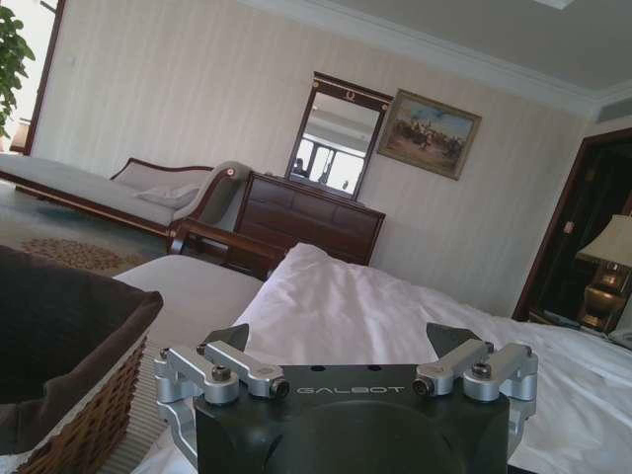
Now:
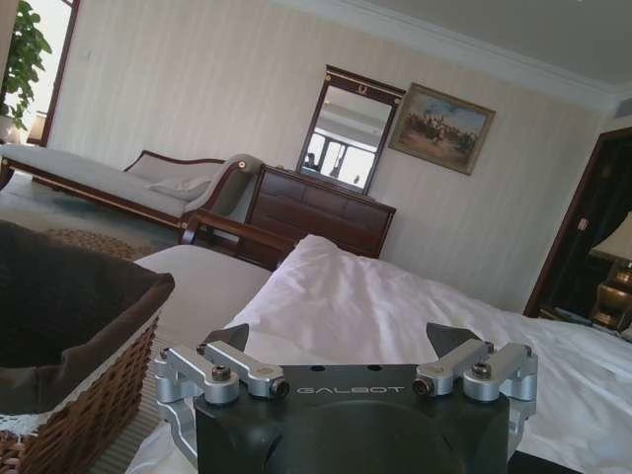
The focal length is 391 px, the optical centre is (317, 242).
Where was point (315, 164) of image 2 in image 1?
[304, 170]
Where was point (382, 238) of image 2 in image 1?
[372, 244]
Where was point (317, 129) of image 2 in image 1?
[305, 135]
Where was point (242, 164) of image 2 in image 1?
[231, 171]
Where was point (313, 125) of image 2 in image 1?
[301, 132]
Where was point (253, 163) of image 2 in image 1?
[241, 170]
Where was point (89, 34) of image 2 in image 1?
[73, 41]
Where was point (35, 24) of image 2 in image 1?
[17, 30]
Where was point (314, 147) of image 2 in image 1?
[303, 153]
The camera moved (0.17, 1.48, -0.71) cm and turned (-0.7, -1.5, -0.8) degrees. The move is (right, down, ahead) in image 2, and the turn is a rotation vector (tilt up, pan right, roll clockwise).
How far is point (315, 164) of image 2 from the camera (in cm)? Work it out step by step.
In image 1: (304, 170)
Lens distortion: small
Corrected for the turn = (304, 170) rotated by (0.7, 1.5, 0.8) degrees = (315, 165)
Shift in y = 165 - 164 = 1 px, too small to triangulate
Depth by eye: about 353.9 cm
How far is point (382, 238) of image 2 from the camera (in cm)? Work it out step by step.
In image 1: (372, 244)
Lens distortion: small
Corrected for the turn = (372, 244) rotated by (0.7, 1.5, 0.8) degrees = (382, 240)
Shift in y = 240 - 238 = 2 px, too small to triangulate
Depth by eye: about 314.6 cm
